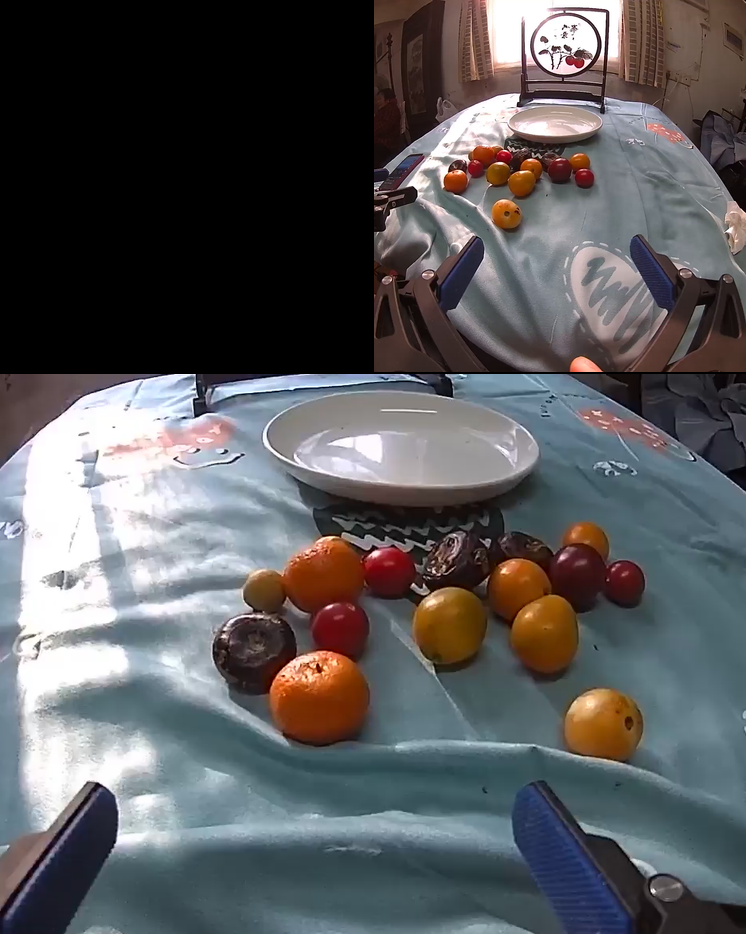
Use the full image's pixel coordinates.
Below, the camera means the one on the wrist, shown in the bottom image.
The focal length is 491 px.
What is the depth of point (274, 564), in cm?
32.9
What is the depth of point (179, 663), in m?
0.267
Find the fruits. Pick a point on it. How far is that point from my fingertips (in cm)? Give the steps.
Where the fingertips would meet: pixel (312, 772), depth ≈ 13.1 cm
Fruits: pixel (440, 610), depth ≈ 24.1 cm
Forward = object depth − fingertip depth = 24.1 − 13.1 = 11.0 cm
Right of the fingertips ≈ 6.4 cm
Down from the fingertips ≈ -5.2 cm
Total distance = √(forward² + right² + down²) = √(11.0² + 6.4² + (-5.2)²) = 13.7 cm
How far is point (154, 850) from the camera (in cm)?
16.2
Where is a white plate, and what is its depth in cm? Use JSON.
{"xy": [401, 446], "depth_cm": 45.4}
